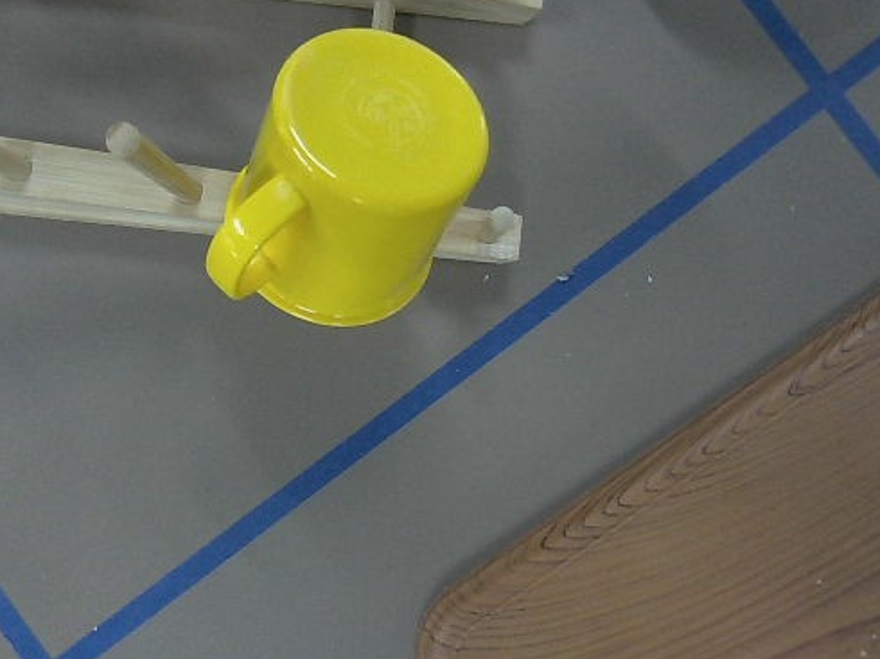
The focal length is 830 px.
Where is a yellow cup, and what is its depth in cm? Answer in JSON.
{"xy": [372, 144], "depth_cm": 23.5}
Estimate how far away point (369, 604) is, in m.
0.337
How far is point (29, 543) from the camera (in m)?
0.337
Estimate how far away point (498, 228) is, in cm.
29.2
